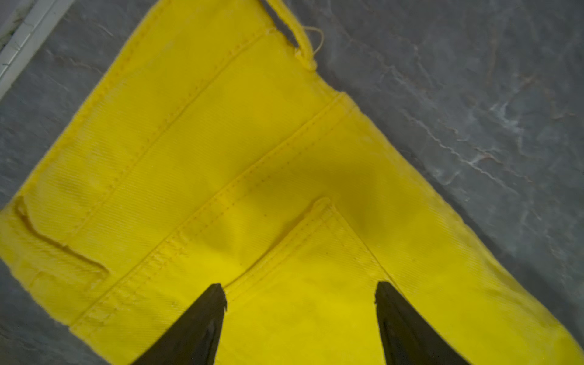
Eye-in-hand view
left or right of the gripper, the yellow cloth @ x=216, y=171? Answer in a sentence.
The lateral correction needed for the yellow cloth @ x=216, y=171 is to the left.

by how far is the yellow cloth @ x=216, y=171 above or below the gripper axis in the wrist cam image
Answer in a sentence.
In the eye-in-hand camera, the up/down gap between the gripper's aim and the yellow cloth @ x=216, y=171 is 1.7 inches up.

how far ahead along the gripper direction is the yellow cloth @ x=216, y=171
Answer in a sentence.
In the gripper's forward direction, the gap from the tips to the yellow cloth @ x=216, y=171 measures 1.3 inches.

